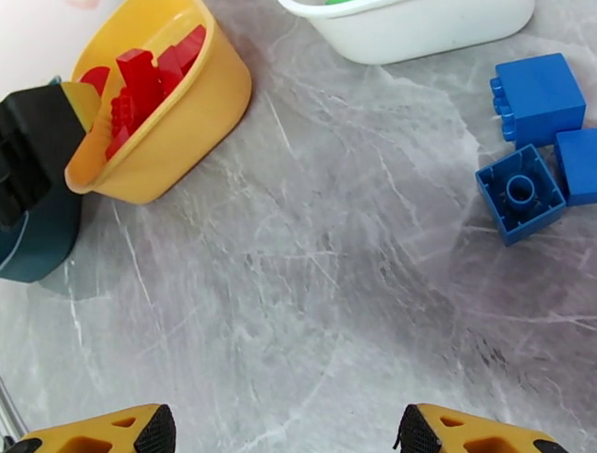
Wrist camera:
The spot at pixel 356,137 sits 22 centimeters from the camera.
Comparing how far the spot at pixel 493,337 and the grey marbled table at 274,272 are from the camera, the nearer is the spot at pixel 493,337.
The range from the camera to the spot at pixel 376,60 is 21 centimeters.
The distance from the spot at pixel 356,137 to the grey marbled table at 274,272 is 9 centimeters.
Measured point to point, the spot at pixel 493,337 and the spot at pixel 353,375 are 7 centimeters apart.
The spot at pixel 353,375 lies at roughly 18 centimeters from the camera.
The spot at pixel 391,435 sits 16 centimeters from the camera.
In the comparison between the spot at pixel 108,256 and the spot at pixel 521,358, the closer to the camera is the spot at pixel 521,358.
